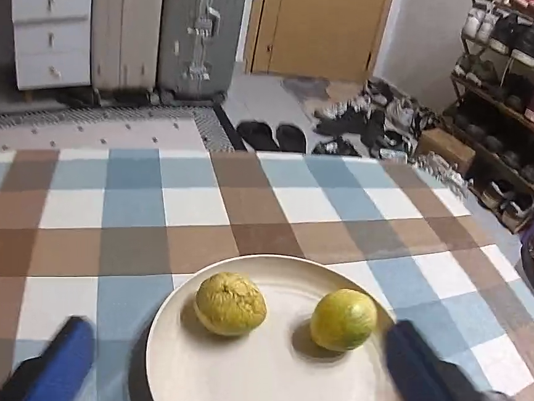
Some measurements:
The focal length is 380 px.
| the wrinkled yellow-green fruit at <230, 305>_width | 0.048 m |
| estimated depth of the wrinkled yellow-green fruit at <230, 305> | 0.252 m |
